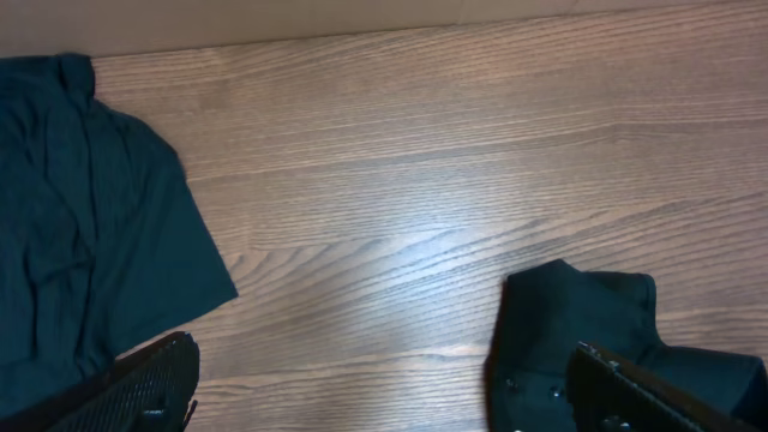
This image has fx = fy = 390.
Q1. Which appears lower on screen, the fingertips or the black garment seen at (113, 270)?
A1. the fingertips

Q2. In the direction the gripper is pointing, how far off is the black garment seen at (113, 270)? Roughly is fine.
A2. around 26 centimetres

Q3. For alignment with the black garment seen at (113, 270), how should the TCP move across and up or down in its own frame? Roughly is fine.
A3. 28 centimetres to the left and 15 centimetres down

